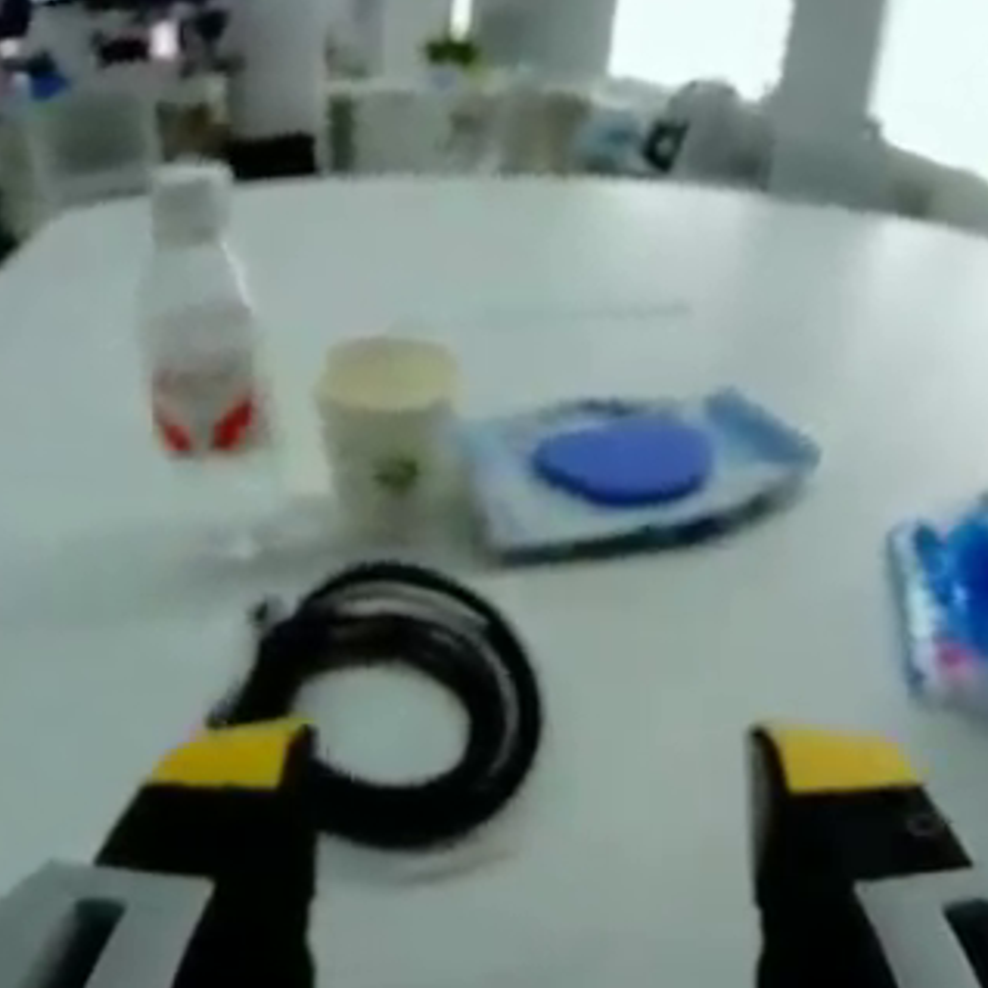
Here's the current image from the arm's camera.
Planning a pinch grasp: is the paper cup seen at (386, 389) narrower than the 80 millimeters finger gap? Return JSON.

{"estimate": true}

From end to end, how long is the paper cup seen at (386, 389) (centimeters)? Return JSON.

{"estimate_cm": 9.2}

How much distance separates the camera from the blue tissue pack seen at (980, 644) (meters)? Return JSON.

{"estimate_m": 0.255}

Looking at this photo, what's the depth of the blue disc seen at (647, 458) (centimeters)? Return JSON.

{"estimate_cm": 37.3}

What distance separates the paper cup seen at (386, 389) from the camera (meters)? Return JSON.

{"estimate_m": 0.280}

